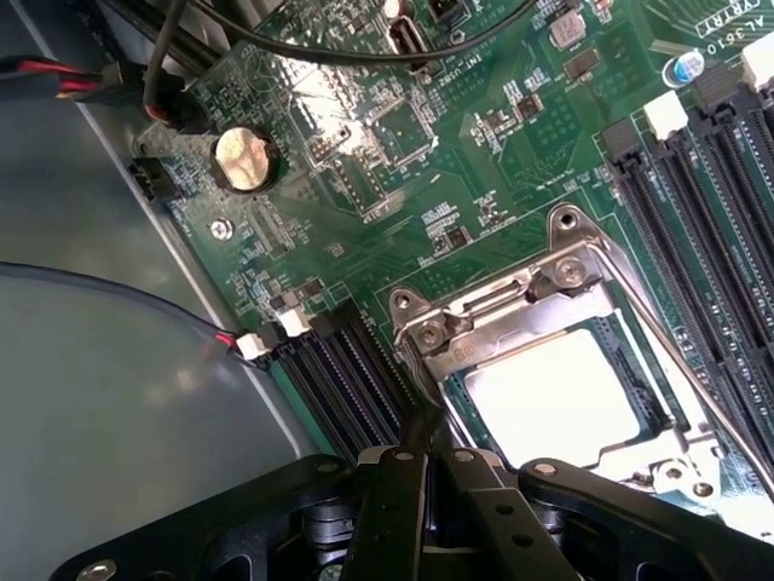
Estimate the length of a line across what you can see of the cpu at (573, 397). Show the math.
Physical size ≈ 4.2 cm
Edges: (494, 436), (617, 377)
Size in the image = √((617 - 494)² + (436 - 377)²) = 136 px
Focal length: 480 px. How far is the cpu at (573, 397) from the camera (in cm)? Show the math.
Distance from the camera = focal length × physical size / size in the image = 480 × 4.2 / 136 = 14.8 cm
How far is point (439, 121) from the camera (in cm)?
13.8
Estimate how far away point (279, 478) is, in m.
0.102
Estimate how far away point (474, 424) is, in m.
0.162
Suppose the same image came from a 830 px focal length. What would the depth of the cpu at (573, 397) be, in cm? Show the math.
Distance from the camera = focal length × physical size / size in the image = 830 × 4.2 / 136 = 25.6 cm
